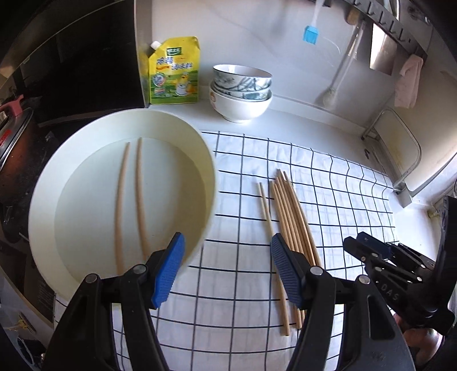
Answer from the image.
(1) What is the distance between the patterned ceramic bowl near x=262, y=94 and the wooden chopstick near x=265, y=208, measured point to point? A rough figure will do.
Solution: 8 inches.
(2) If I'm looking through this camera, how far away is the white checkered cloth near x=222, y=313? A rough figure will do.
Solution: 7 inches.
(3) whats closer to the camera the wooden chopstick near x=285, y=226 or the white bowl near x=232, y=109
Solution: The wooden chopstick.
